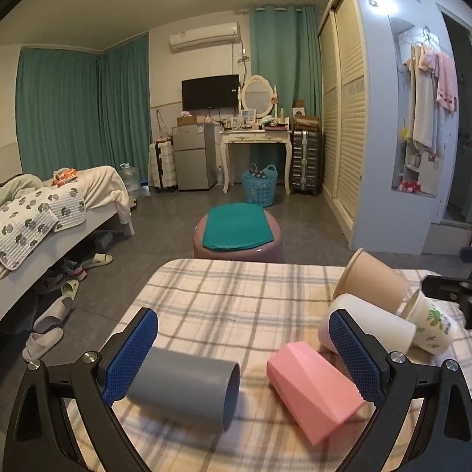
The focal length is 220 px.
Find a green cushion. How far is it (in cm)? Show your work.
Pixel: (235, 227)
Edge pixels: (205, 229), (268, 223)
Apparent span = sqrt((268 - 205)**2 + (229 - 223)**2) = 63 px
Real span ~ 18.2 cm
Distance = focal length * real span / apparent span = 220 * 18.2 / 63 = 63.6 cm
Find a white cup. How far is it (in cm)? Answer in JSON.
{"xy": [395, 333], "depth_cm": 17.2}
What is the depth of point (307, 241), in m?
1.497
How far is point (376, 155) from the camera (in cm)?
102.1
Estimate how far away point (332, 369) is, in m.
0.168
